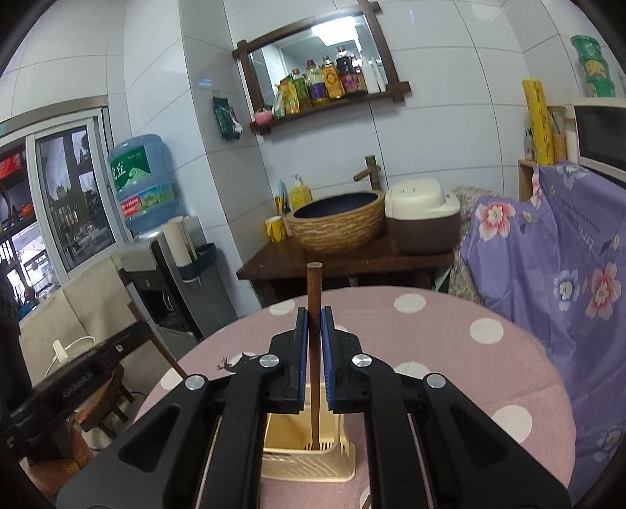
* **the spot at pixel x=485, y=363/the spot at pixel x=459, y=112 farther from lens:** The spot at pixel x=459, y=112.
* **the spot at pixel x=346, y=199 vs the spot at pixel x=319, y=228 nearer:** The spot at pixel x=319, y=228.
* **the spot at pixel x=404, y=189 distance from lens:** 672 mm.
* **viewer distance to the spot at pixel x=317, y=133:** 1034 mm.
